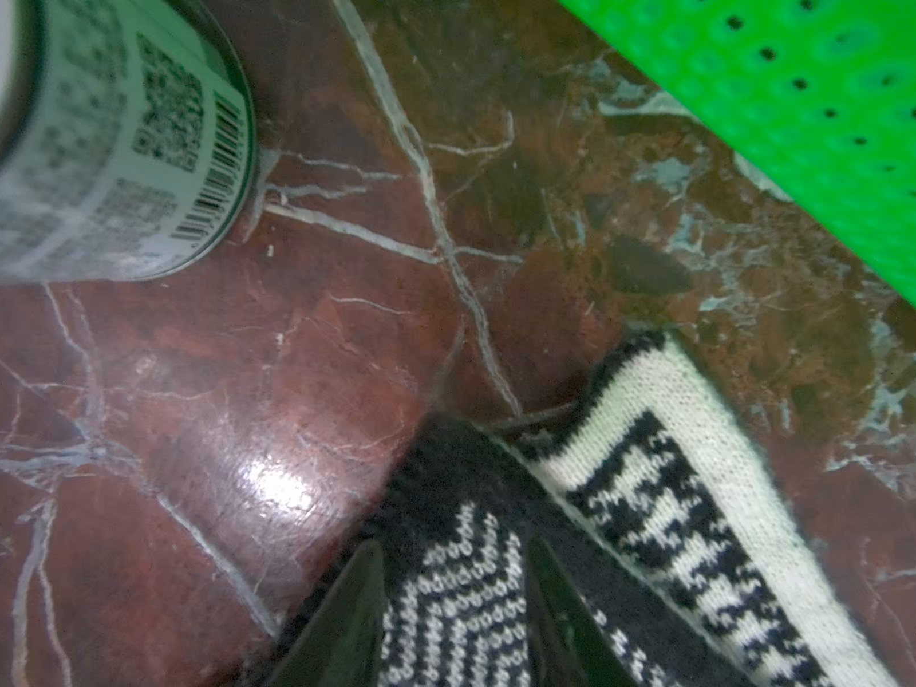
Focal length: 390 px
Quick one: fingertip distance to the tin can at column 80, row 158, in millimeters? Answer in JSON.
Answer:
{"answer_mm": 101}
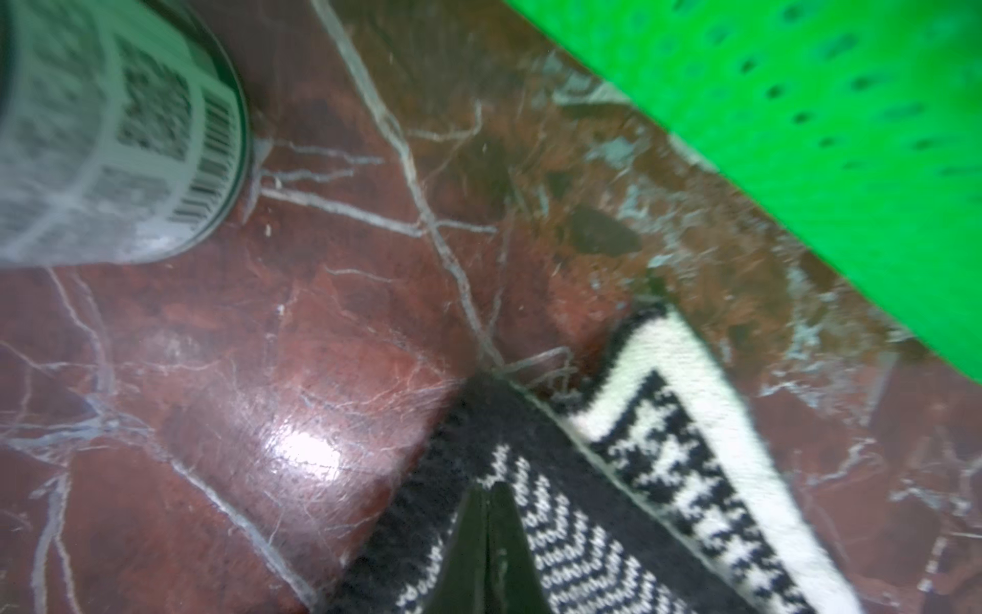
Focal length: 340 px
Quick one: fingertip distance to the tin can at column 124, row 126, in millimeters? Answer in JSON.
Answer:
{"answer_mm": 110}
